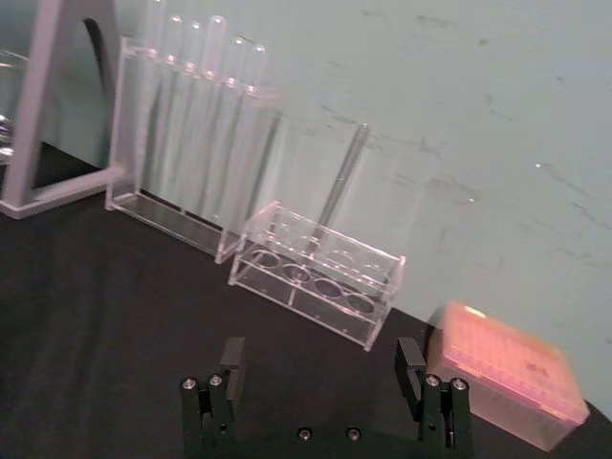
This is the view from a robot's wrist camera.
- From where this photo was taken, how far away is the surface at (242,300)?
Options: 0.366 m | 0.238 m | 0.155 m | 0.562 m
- 0.366 m
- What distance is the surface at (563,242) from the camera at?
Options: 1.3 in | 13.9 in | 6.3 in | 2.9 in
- 13.9 in
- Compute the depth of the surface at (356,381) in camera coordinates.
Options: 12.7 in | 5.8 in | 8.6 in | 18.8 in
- 12.7 in
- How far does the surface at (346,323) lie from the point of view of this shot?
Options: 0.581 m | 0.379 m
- 0.379 m
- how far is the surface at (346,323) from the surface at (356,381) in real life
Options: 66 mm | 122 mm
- 66 mm
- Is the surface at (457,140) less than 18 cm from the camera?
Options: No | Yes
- No
